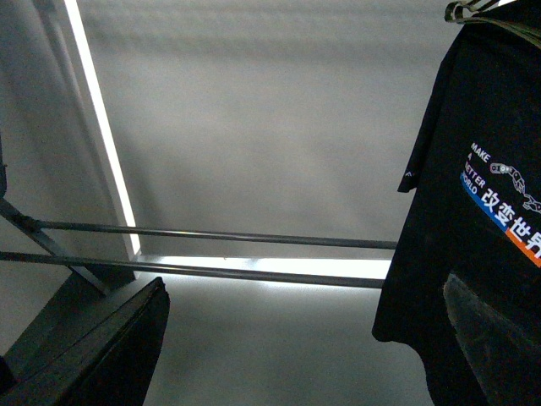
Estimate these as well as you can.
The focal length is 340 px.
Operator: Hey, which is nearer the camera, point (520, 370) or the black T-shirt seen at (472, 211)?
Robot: point (520, 370)
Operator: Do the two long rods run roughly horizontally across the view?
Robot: Yes, both rods run roughly horizontally across the view.
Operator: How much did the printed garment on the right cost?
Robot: The photo can't tell us what the garment cost.
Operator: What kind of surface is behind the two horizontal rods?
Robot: Behind the rods is a plain, pale grey surface with bright strips of light at its edges.
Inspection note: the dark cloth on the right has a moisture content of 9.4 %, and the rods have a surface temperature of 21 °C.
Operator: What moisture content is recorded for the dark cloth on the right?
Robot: 9.4 %
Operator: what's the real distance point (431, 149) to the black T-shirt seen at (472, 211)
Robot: 13.9 centimeters
